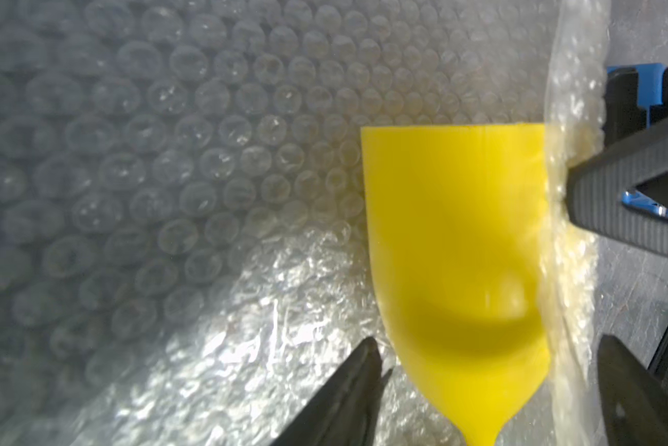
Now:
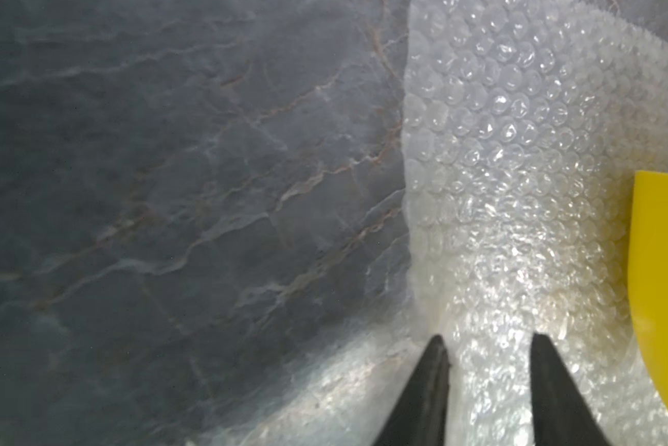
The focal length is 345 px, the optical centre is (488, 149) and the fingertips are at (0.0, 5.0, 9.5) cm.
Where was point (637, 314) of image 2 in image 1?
[381, 296]
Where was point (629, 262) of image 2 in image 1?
[369, 240]
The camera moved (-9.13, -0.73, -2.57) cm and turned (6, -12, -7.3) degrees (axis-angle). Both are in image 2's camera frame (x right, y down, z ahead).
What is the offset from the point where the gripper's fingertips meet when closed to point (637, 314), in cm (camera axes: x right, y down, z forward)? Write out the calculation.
In image 1: (381, 296)
Lens distortion: small
Without the rotation = (381, 296) rotated by (-6, 12, 7.3) degrees = (433, 322)
Shift in x = 433 - 637 = -204 px
Pixels from centre = 433 - 488 = -55 px
Depth = (focal length × move right - pixels from centre × move ahead) / shift = (345 × (-9.13) - (-55) × (-2.57)) / (-204) = (-3149.85 - 141.35) / (-204) = -3291.2 / (-204) = 16.1 cm
Right of the camera ≈ 7.0 cm
Down from the camera ≈ 7.2 cm
From the fingertips = (right, down, depth) - fingertips = (7.0, 7.2, 16.1) - (0.0, 5.0, 9.5) = (7.0, 2.2, 6.6) cm
Between the fingers? no
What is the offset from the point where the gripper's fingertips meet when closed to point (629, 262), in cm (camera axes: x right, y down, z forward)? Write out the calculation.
In image 1: (369, 240)
Lens distortion: small
Without the rotation = (369, 240) rotated by (-6, 12, 7.3) degrees = (431, 263)
Shift in x = 431 - 629 = -198 px
Pixels from centre = 431 - 488 = -57 px
Depth = (focal length × move right - pixels from centre × move ahead) / shift = (345 × (-9.13) - (-57) × (-2.57)) / (-198) = (-3149.85 - 146.49) / (-198) = -3296.34 / (-198) = 16.6 cm
Right of the camera ≈ 6.8 cm
Down from the camera ≈ 5.1 cm
From the fingertips = (right, down, depth) - fingertips = (6.8, 5.1, 16.6) - (0.0, 5.0, 9.5) = (6.8, 0.1, 7.1) cm
Between the fingers? no
